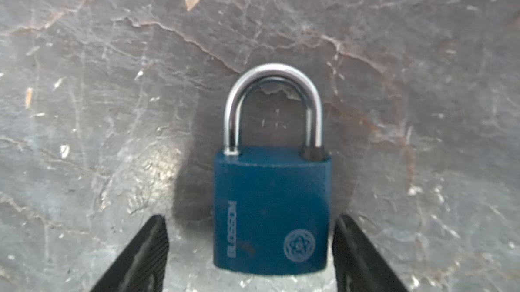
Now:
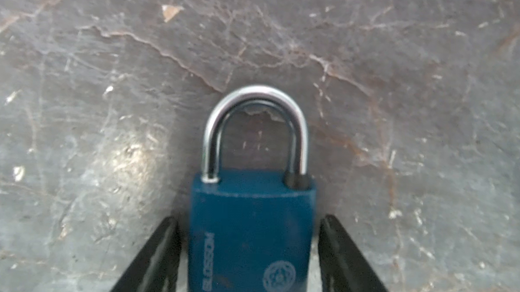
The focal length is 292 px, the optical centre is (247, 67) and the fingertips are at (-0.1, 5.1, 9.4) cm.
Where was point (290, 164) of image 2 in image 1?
[306, 139]
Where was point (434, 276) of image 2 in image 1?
[460, 255]
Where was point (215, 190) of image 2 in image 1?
[236, 161]
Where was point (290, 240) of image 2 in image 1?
[308, 210]
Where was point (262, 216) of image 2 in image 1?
[280, 185]
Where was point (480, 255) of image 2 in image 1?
[508, 235]
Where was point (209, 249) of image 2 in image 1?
[232, 216]
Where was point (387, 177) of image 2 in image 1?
[405, 153]
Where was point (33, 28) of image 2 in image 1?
[76, 22]
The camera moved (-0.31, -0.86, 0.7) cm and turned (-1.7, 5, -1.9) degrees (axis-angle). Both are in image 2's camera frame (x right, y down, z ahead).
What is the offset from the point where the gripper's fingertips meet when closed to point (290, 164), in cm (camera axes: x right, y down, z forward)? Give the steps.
Same point in image 1: (306, 139)
Lens distortion: small
Without the rotation = (306, 139) rotated by (1.7, -5, 1.9) degrees = (277, 130)
Shift in y = 130 - 164 = -34 px
Pixels from centre = 130 - 67 = 63 px
Depth = (focal length · move down - pixels from centre · move ahead) / shift = (292 · (-0.86) - 63 · 0.7) / (-34) = (-251.12 - 44.1) / (-34) = -295.22 / (-34) = 8.7 cm
Right of the camera ≈ 1.3 cm
Down from the camera ≈ 2.7 cm
From the fingertips = (right, down, depth) - fingertips = (1.3, 2.7, 8.7) - (-0.1, 5.1, 9.4) = (1.4, -2.4, -0.7) cm
Between the fingers? no
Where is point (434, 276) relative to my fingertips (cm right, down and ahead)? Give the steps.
Same point in image 1: (460, 255)
Lens distortion: small
Without the rotation = (460, 255) rotated by (1.7, -5, 1.9) degrees = (414, 239)
Shift in y = 239 - 276 = -37 px
Pixels from centre = 239 - 67 = 172 px
Depth = (focal length · move down - pixels from centre · move ahead) / shift = (292 · (-0.86) - 172 · 0.7) / (-37) = (-251.12 - 120.4) / (-37) = -371.52 / (-37) = 10.0 cm
Right of the camera ≈ 6.4 cm
Down from the camera ≈ 6.7 cm
From the fingertips = (right, down, depth) - fingertips = (6.4, 6.7, 10.0) - (-0.1, 5.1, 9.4) = (6.5, 1.6, 0.6) cm
Between the fingers? no
